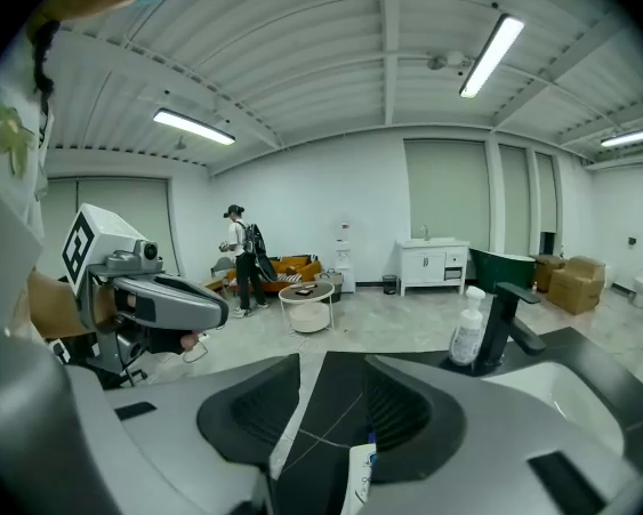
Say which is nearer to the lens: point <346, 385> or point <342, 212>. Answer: That's point <346, 385>.
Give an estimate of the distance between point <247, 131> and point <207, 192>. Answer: Estimated: 2.06 m.
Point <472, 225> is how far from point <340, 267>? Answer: Close to 2.61 m.
